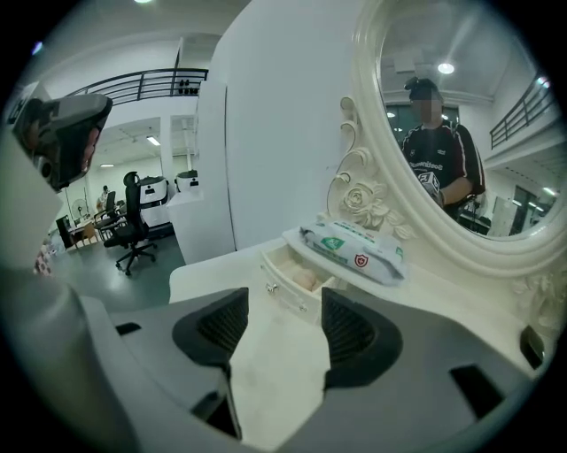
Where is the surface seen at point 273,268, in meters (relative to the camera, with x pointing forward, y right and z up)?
(0.231, -0.017, -0.078)

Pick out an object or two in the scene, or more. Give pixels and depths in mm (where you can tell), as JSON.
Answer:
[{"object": "pale round puff", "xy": [306, 280]}, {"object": "drawer", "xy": [282, 274], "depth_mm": 216}, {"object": "office chair", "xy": [133, 232]}]

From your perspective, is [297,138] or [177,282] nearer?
[177,282]

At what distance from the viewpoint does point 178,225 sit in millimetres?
1106

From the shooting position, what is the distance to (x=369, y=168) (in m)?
0.229

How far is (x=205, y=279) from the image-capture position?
0.289 m

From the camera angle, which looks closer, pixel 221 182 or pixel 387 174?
pixel 387 174

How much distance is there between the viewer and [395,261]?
15.3 centimetres

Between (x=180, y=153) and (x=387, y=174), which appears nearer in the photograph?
(x=387, y=174)

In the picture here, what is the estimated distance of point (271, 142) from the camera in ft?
1.723

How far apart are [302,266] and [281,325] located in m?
0.143

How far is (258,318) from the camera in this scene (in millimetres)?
209

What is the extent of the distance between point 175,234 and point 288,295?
1395 mm

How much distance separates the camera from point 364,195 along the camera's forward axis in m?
0.245

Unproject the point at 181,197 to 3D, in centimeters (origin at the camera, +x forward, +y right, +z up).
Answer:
(130.6, -116.8, 31.3)

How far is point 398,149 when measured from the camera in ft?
0.570

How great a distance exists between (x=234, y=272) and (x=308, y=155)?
0.403m

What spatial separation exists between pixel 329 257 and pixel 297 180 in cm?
31.6
